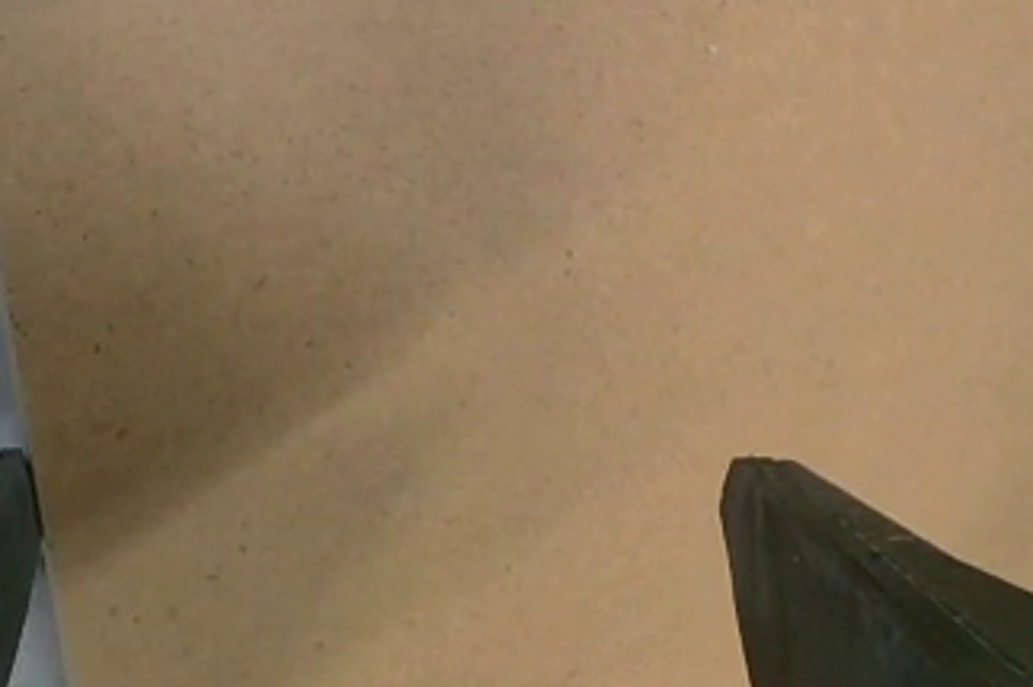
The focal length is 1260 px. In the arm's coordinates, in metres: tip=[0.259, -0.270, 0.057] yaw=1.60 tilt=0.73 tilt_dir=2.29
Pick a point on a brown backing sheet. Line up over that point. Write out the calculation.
Brown backing sheet: at (593, 23)
Going straight down, the gripper lands at: (277, 394)
Error right in the picture ~ 0.052 m
Error up in the picture ~ 0.044 m
Picture right, in the arm's axes = (cos(yaw), sin(yaw)) = (cos(1.60), sin(1.60)) = (-0.029, 1.000)
Picture up, in the arm's axes = (-sin(yaw), cos(yaw)) = (-1.000, -0.029)
Move = error right * picture right + error up * picture up = 0.052 * (-0.029, 1.000) + 0.044 * (-1.000, -0.029) = (-0.046, 0.051) m
Goal = tip + move = (0.259, -0.270) + (-0.046, 0.051) = (0.213, -0.219) m
Distance to move = sqrt((-0.046)**2 + 0.051**2) = 0.069 m
Lined up already (within 0.02 m)? 0.069 >= 0.02, so no
